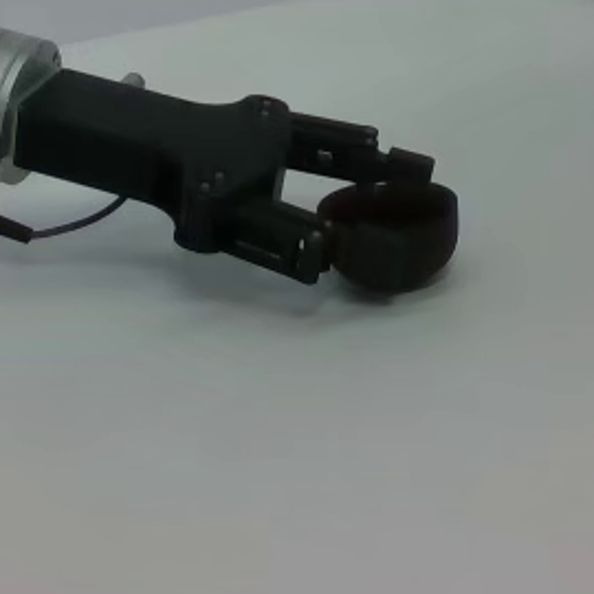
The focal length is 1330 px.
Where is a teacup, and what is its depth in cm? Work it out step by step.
Position in the image: (399, 240)
Edge pixels: (329, 245), (456, 231)
Size in pixels = √((456 − 329)² + (245 − 231)²) = 128 px
Real size ≈ 4.5 cm
Depth = focal length × real size / size in pixels = 1330 × 4.5 / 128 = 46.8 cm
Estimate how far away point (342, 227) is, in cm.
47.2
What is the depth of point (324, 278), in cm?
49.6
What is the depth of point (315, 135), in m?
0.51
